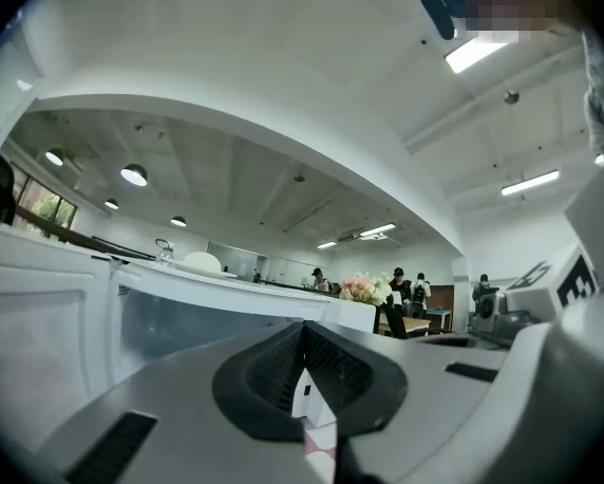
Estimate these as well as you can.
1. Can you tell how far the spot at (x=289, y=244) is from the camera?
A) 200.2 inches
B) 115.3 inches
A
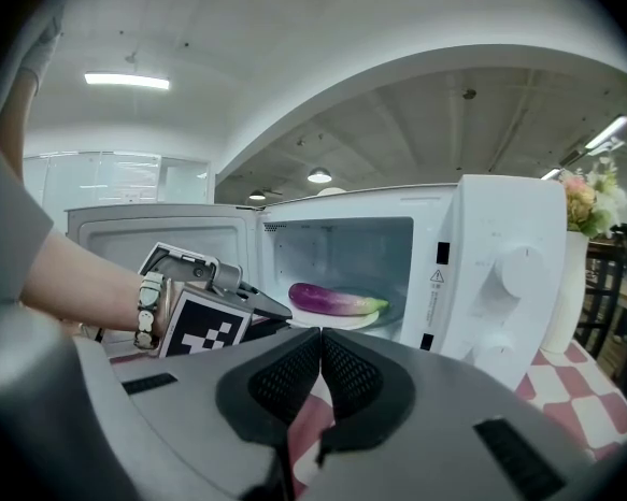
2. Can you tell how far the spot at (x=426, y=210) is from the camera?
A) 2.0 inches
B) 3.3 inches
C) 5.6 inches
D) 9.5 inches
C
